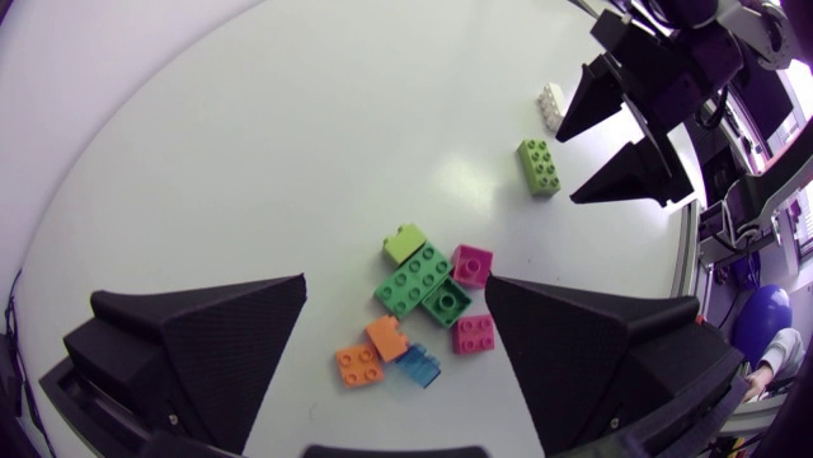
Input: open gripper how much for the wider green brick at pixel 422,272 (cm)? Reply in plain English.
Output: 3.1 cm
Input: What depth does the camera see the orange brick at pixel 360,368 at (cm)? Reply in plain English.
Output: Around 19.8 cm.
Input: What depth does the camera see the wider green brick at pixel 422,272 at (cm)? Reply in plain English.
Output: Looks like 23.2 cm.
Input: How long is it, the wider green brick at pixel 422,272 (cm)? Reply in plain English.
Output: around 6.2 cm
